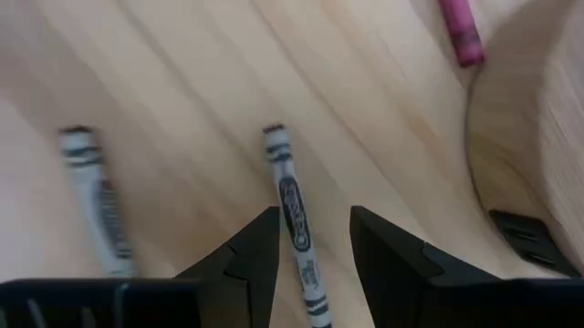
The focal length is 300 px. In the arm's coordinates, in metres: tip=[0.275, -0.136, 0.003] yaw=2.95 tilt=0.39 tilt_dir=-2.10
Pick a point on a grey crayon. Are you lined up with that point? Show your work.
Grey crayon: pixel (293, 208)
Spot straight below the gripper: (313, 211)
Gap right in the picture ~ -0.010 m
Gap up in the picture ~ 0.002 m
Picture right, in the arm's axes = (cos(yaw), sin(yaw)) = (cos(2.95), sin(2.95)) = (-0.982, 0.190)
Picture up, in the arm's axes = (-sin(yaw), cos(yaw)) = (-0.190, -0.982)
Move = gap right * picture right + gap up * picture up = -0.010 * (-0.982, 0.190) + 0.002 * (-0.190, -0.982) = (0.009, -0.004) m
Goal = tip + move = (0.275, -0.136) + (0.009, -0.004) = (0.284, -0.140) m
Distance to move = sqrt(0.009**2 + (-0.004)**2) = 0.010 m
Lined up (within 0.02 m)? 0.010 < 0.02, so yes
